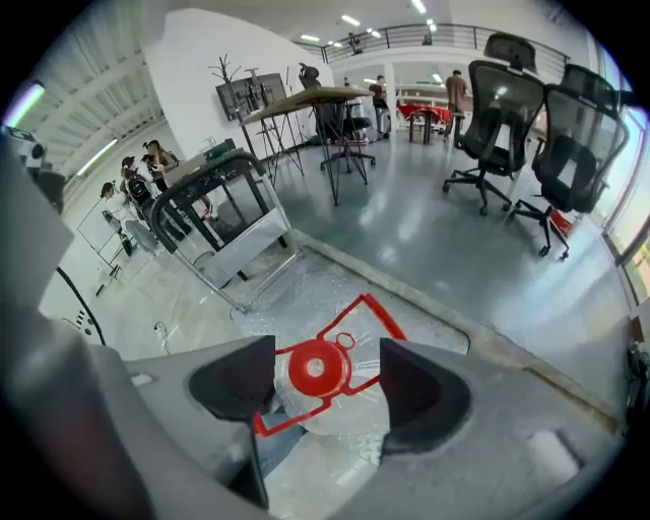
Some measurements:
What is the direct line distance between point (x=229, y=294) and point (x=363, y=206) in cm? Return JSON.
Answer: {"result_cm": 124.8}
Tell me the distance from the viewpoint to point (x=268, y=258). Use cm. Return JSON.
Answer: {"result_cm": 130.0}
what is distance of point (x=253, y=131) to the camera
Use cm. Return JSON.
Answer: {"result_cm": 214.1}
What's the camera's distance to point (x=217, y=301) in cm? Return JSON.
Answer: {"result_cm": 109.2}
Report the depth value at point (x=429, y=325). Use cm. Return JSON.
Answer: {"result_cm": 58.4}
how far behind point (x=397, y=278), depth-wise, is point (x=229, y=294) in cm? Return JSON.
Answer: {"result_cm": 48.1}
